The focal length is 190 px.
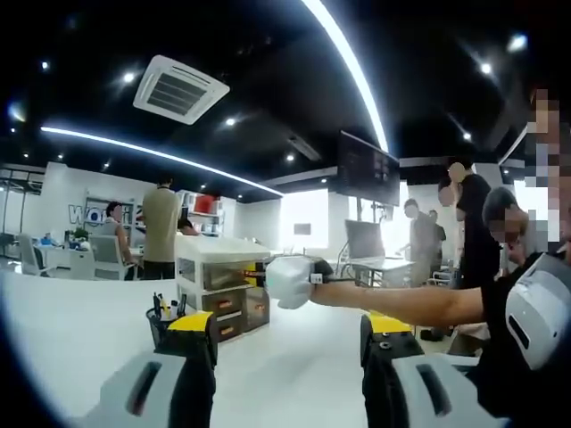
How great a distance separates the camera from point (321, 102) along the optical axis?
7.361 feet

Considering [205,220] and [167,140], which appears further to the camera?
[205,220]

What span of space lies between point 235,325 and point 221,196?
5758mm

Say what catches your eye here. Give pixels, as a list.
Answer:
- white glossy desk [81, 325]

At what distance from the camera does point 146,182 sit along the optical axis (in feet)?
12.47

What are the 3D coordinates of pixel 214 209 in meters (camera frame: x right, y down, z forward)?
(-2.246, -0.524, 5.385)

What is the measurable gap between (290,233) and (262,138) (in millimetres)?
2971

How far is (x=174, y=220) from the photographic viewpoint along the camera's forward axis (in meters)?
1.53

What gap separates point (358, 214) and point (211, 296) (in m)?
0.94

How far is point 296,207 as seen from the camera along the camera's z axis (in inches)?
219.57

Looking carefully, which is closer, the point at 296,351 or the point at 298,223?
the point at 296,351

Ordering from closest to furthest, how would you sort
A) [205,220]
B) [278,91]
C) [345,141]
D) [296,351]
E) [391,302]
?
[391,302]
[296,351]
[345,141]
[278,91]
[205,220]

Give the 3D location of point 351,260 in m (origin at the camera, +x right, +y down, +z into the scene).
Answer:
(0.320, 0.177, 0.920)

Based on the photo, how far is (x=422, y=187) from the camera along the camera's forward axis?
3726 mm

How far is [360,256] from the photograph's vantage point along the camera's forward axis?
0.97 meters

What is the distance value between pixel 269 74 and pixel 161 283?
2.37 meters

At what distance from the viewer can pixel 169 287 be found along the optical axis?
2.457 feet

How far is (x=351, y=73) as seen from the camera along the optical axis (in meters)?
1.24
